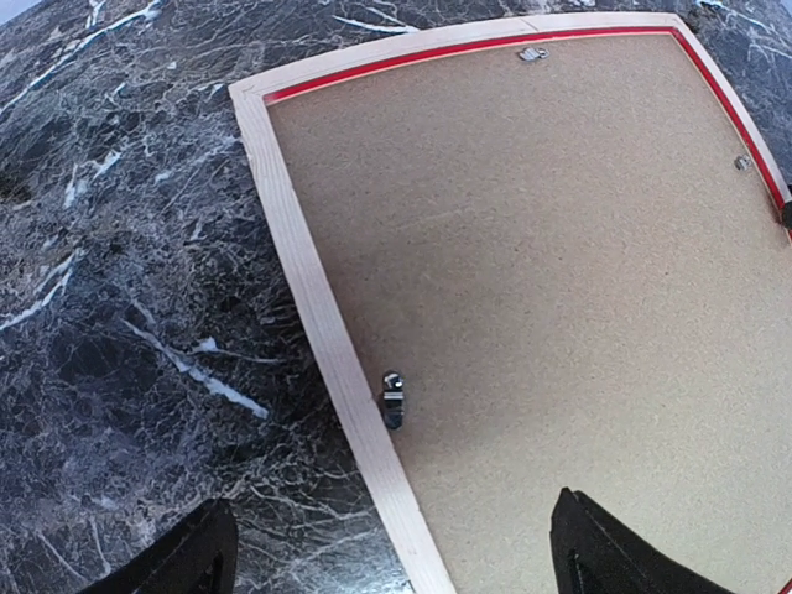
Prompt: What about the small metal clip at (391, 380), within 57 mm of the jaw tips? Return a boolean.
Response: False

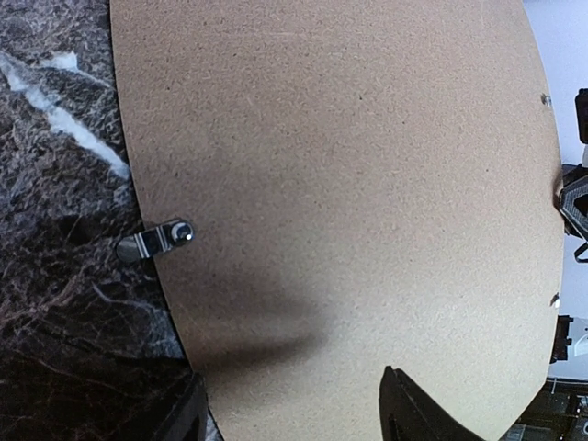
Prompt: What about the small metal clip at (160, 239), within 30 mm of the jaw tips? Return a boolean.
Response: False

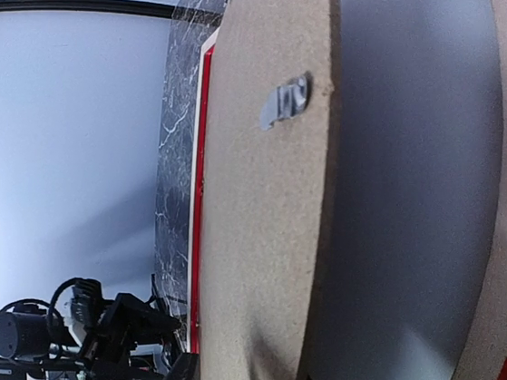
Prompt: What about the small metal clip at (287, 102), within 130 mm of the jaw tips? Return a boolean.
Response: True

